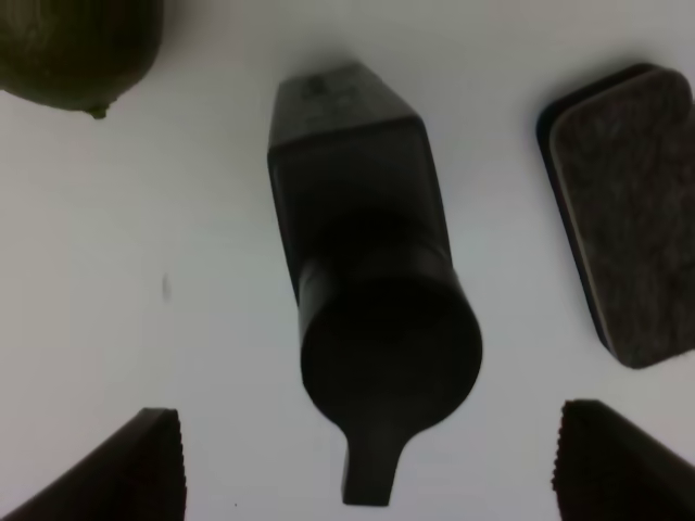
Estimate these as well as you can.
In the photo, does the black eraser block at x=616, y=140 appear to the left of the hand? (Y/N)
N
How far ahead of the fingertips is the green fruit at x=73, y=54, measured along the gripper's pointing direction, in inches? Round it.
3 inches
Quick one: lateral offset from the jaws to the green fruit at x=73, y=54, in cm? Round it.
left 7 centimeters
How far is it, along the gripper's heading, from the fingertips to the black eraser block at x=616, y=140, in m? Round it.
0.13 meters
